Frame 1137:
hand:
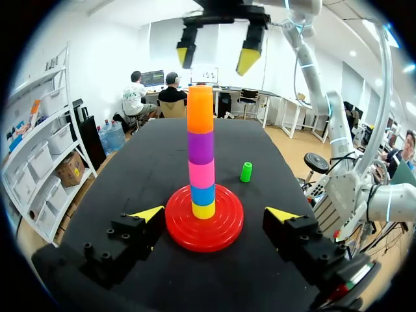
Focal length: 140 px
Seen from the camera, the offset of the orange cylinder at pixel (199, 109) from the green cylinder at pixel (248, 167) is 105mm to the left, 81mm up and 197mm back.
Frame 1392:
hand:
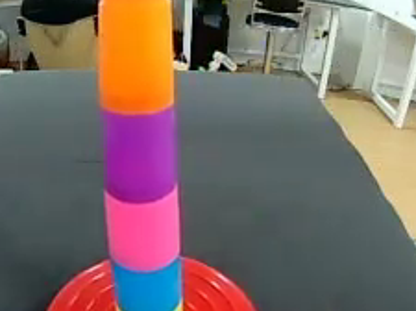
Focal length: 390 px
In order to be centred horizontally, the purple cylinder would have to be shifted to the right.
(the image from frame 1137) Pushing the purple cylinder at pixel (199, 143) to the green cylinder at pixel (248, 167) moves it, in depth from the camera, farther
